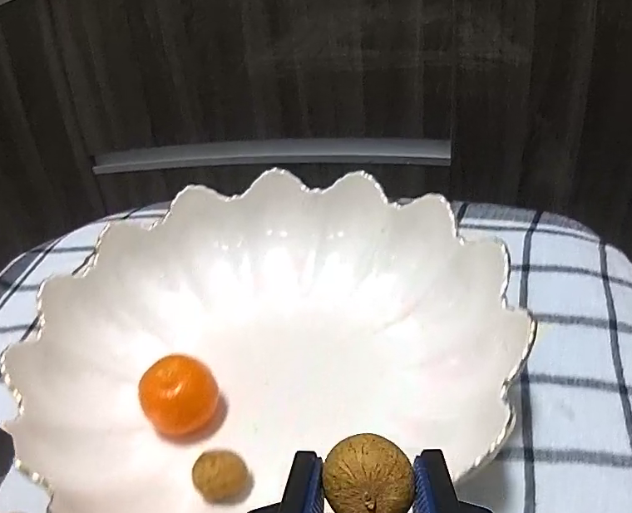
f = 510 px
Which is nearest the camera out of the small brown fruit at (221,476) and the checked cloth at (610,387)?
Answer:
small brown fruit
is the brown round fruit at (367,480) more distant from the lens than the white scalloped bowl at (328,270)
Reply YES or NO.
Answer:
NO
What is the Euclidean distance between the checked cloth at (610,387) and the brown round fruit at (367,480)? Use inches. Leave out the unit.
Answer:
9
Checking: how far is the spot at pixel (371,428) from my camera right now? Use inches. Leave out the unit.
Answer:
10
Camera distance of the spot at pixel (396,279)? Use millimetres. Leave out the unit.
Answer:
329
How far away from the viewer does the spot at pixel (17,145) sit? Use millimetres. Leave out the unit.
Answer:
822
